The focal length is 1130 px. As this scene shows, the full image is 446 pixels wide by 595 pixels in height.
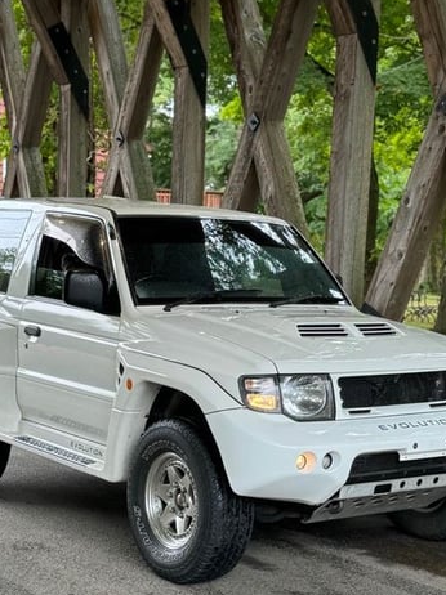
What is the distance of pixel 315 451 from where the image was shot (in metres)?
5.59

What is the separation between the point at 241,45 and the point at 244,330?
517 cm

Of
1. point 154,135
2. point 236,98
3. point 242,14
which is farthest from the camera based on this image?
point 154,135

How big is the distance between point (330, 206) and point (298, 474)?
14.9 feet

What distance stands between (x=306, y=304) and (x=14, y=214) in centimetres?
231

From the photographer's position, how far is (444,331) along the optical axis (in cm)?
1753

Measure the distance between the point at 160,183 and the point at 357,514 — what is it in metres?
30.2

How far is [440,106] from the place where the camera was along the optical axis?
8.65 meters

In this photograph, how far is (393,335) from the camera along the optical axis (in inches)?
261

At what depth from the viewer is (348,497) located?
5.82 metres

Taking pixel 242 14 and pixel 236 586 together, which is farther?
pixel 242 14

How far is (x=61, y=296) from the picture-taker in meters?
7.39

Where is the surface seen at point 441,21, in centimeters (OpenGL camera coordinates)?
(167, 211, -873)

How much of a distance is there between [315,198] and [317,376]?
809 inches

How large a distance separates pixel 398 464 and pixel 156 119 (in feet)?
93.1

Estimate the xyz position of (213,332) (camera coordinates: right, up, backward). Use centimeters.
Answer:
(-5, -20, -622)

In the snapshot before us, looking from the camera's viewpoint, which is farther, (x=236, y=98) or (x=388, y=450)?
(x=236, y=98)

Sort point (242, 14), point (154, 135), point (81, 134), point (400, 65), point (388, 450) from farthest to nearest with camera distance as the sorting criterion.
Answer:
1. point (154, 135)
2. point (400, 65)
3. point (81, 134)
4. point (242, 14)
5. point (388, 450)

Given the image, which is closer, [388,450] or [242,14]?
[388,450]

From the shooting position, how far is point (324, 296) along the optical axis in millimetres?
7550

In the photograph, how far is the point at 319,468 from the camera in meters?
5.60

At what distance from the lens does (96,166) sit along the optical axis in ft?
69.3

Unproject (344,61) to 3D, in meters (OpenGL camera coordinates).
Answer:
(1.02, 1.98, -9.56)
